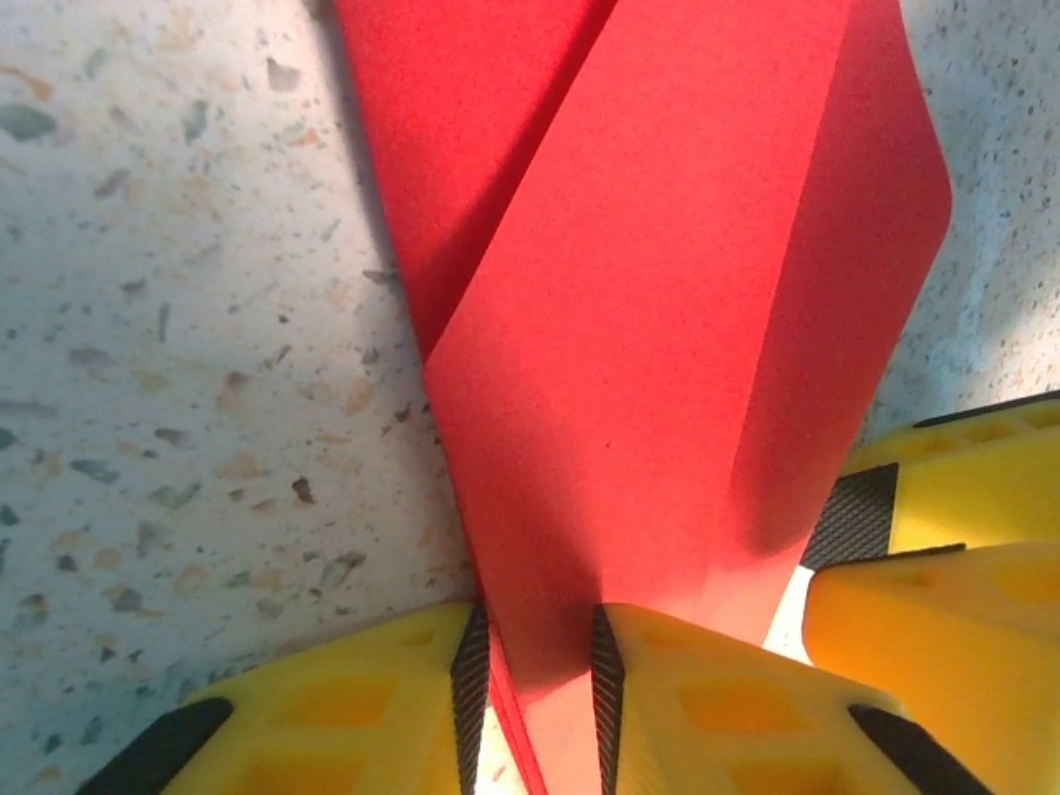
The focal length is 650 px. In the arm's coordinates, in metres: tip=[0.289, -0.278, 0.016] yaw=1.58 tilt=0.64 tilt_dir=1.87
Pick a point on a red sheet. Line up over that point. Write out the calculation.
Red sheet: pixel (668, 214)
Spot straight below the gripper: (536, 631)
Offset right in the image: about 0.017 m
Offset up in the image: about 0.058 m
Image right, in the arm's axes = (cos(yaw), sin(yaw)) = (cos(1.58), sin(1.58)) = (-0.009, 1.000)
Image up, in the arm's axes = (-sin(yaw), cos(yaw)) = (-1.000, -0.009)
Move = offset right * image right + offset up * image up = 0.017 * (-0.009, 1.000) + 0.058 * (-1.000, -0.009) = (-0.058, 0.016) m
New position = tip + move = (0.289, -0.278) + (-0.058, 0.016) = (0.231, -0.262) m
Length of the move = sqrt((-0.058)^2 + 0.016^2) = 0.060 m
Already lined up (within 0.02 m)? 0.060 >= 0.02, so no
